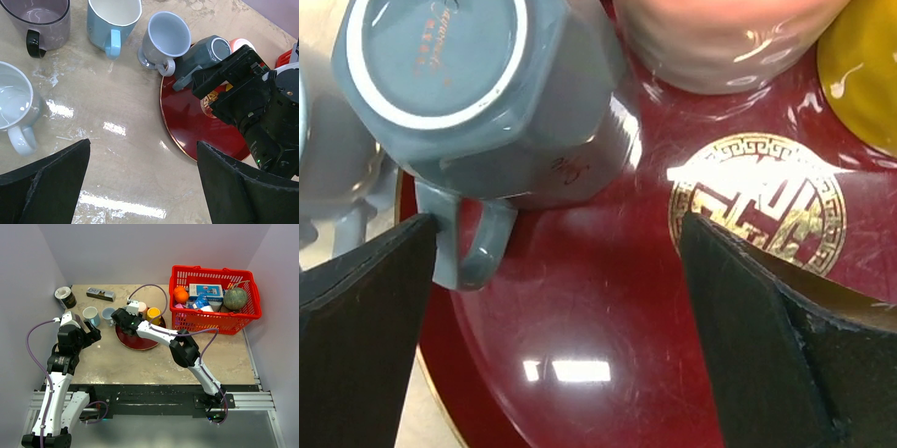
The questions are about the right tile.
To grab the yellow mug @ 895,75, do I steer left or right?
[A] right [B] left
A

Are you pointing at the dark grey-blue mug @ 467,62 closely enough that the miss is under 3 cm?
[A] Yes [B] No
B

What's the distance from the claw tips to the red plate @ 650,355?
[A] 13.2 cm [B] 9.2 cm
B

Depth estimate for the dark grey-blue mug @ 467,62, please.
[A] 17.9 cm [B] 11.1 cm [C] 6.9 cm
B

